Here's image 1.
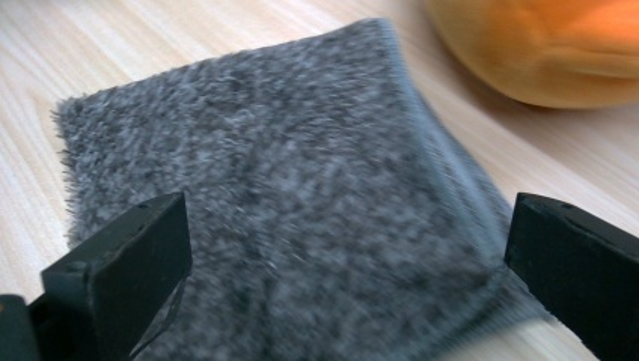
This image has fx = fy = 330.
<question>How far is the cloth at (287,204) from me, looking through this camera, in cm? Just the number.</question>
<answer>12</answer>
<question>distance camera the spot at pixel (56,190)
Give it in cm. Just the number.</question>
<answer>14</answer>
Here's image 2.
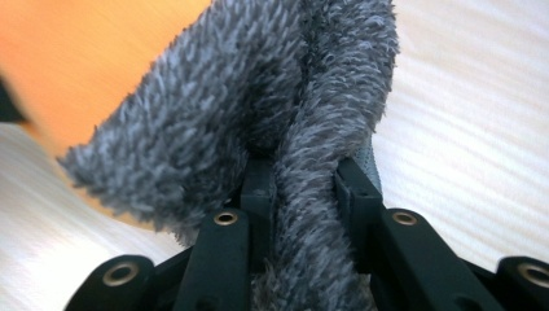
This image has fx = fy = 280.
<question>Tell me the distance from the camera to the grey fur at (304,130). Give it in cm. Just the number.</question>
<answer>9</answer>
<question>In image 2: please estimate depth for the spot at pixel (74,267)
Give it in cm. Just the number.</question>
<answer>16</answer>
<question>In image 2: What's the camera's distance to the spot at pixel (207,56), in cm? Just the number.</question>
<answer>7</answer>
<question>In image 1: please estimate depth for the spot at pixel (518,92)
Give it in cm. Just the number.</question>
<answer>13</answer>
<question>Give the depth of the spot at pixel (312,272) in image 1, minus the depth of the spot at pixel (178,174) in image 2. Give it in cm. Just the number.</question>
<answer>3</answer>
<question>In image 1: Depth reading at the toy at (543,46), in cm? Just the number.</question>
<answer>11</answer>
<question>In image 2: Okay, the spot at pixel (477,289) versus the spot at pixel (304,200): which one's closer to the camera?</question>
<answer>spot at pixel (477,289)</answer>
